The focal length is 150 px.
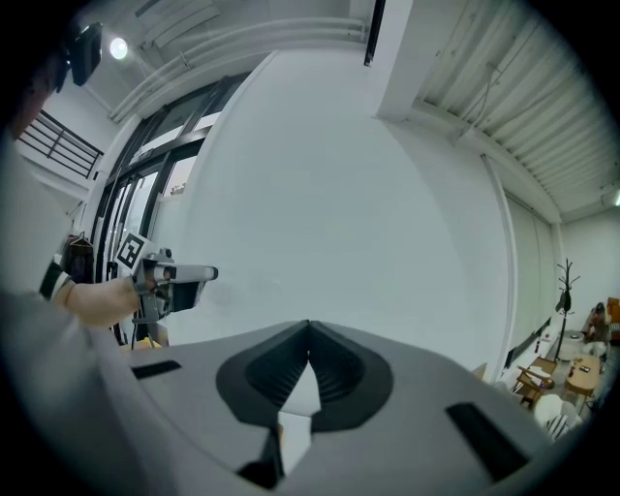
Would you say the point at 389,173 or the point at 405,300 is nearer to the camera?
the point at 405,300

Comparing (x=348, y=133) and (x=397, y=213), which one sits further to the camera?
(x=348, y=133)

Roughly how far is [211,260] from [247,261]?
189mm

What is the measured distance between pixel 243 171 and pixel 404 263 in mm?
884

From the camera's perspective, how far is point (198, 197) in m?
0.648

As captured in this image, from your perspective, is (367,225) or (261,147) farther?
(261,147)

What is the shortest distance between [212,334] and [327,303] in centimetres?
55.8

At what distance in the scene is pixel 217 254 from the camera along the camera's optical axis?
59.8 cm

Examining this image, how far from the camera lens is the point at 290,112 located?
728 mm

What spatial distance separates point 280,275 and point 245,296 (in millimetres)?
180

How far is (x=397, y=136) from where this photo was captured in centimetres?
68.5

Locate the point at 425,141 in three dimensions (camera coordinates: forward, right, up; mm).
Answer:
(681, 739, 685)

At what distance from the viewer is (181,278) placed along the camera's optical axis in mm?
185

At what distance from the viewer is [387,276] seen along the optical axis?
0.563 m

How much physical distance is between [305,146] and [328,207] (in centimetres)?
37.4

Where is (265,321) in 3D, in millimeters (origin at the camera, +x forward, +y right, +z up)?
(547, -191, -306)

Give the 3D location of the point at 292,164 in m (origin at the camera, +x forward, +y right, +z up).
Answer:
(0.657, -0.099, 0.406)

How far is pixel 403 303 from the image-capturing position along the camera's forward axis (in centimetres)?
54.2

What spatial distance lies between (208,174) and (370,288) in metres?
1.005

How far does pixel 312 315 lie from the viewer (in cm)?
54.6

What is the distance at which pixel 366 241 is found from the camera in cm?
58.8
